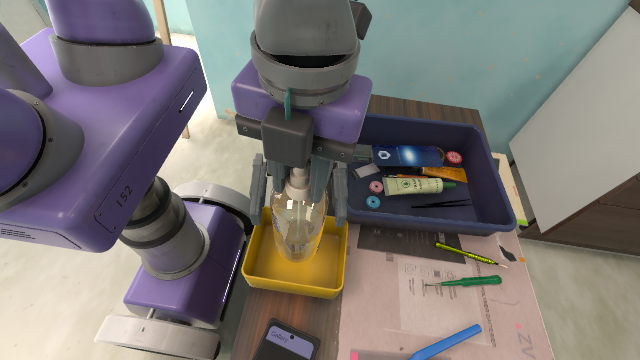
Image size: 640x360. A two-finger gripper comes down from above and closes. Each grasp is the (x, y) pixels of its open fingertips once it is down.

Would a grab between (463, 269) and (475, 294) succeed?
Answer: Yes

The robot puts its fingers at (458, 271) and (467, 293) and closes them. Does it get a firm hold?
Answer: Yes

